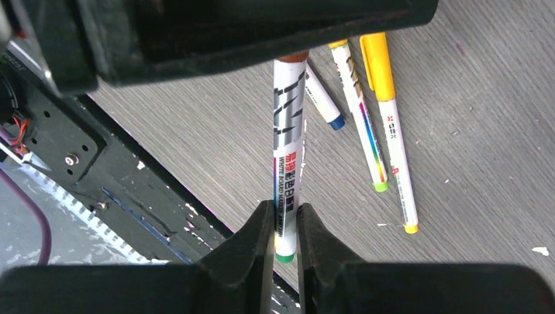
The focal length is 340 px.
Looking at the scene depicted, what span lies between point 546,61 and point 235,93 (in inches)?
7.13

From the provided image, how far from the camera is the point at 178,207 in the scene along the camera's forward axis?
306 mm

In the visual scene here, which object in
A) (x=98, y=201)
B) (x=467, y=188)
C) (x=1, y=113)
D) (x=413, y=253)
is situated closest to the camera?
(x=467, y=188)

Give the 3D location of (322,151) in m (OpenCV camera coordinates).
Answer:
(0.032, -0.004, 0.234)

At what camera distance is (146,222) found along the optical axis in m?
0.328

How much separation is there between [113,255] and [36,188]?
10.4cm

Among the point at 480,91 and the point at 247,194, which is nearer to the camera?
the point at 480,91

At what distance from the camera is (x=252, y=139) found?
248mm

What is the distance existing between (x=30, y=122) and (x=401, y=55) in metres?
0.308

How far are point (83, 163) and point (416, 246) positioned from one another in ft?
0.957

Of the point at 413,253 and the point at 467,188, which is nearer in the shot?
the point at 467,188

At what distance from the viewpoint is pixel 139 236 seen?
1.109 feet

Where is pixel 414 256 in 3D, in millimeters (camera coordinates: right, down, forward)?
(106, 77, 252)

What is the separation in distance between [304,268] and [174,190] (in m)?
0.239

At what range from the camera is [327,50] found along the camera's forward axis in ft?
0.660

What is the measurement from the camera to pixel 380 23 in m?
0.078

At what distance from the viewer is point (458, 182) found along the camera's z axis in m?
0.213

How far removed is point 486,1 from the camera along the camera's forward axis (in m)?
0.165

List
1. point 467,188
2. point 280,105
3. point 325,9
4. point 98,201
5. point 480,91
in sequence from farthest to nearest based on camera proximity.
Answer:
point 98,201
point 467,188
point 480,91
point 280,105
point 325,9

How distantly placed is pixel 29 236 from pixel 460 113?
47.0cm

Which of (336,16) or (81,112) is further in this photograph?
(81,112)

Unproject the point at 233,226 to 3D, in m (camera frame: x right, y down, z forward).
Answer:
(-0.038, 0.061, 0.297)

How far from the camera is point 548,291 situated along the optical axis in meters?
0.031
